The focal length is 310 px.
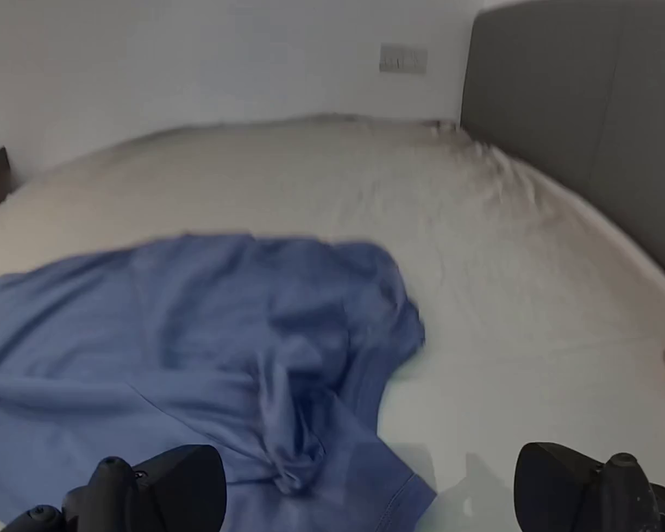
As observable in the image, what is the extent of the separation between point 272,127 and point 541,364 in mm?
1014

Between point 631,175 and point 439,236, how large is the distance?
0.383 m

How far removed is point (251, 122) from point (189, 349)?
3.430 feet

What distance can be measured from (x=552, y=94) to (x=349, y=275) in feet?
2.224

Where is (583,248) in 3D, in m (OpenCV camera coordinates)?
(0.412, -0.043, 0.398)

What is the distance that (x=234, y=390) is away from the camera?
21.5 cm

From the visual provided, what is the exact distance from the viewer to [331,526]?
0.142 metres

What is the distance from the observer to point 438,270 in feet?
1.148

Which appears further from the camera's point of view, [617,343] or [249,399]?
[617,343]

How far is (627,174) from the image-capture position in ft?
1.158

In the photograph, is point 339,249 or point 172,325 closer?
point 172,325

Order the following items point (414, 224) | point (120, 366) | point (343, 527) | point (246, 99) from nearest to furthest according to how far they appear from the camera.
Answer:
point (343, 527) < point (120, 366) < point (414, 224) < point (246, 99)

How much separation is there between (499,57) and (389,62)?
425mm

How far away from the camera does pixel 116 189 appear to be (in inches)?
24.72

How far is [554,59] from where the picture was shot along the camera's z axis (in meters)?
0.491

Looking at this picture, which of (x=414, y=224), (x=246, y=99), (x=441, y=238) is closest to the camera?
(x=441, y=238)

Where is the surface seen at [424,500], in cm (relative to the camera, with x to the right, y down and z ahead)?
(5.4, 14.6, 14.9)

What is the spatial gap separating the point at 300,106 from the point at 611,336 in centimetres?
120.4

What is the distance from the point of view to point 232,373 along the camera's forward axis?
22.6cm

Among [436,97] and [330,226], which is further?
[436,97]

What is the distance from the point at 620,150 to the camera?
1.185 ft

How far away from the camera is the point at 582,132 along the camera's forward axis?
0.457m

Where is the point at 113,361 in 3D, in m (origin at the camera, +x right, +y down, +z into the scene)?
(-0.214, 0.082, 0.241)
